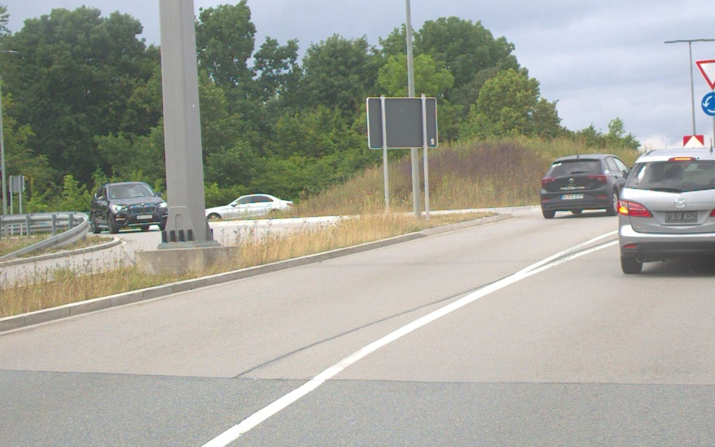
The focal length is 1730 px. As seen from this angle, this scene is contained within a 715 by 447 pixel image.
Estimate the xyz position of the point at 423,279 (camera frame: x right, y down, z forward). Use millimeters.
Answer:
(866, 723, 22591)

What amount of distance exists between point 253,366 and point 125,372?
1031 mm

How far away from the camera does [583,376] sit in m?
12.8

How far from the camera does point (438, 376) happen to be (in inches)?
511

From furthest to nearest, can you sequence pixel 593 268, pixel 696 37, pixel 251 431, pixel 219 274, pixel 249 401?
pixel 696 37, pixel 593 268, pixel 219 274, pixel 249 401, pixel 251 431

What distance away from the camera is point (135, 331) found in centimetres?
1645

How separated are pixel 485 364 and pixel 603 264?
37.9 feet

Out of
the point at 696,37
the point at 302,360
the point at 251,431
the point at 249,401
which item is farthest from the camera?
the point at 696,37

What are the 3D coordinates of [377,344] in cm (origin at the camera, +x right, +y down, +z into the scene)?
(18, 105, 1507)

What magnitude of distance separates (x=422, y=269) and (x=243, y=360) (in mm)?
10531

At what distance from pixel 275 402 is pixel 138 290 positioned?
28.0 feet

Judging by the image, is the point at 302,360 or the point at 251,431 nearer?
the point at 251,431

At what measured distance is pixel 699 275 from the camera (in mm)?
22345

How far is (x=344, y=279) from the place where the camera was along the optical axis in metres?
22.8

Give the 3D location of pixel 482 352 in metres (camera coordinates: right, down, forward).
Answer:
(1.04, 1.07, 14.40)

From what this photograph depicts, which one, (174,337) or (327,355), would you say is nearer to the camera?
(327,355)

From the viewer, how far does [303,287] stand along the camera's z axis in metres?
21.7

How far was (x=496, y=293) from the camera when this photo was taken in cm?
2017

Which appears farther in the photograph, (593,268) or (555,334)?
(593,268)

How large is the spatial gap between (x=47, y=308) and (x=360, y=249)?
11.2 meters

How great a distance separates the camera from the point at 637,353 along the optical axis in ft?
46.7

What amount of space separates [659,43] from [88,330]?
1049 inches

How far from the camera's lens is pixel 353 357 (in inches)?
556
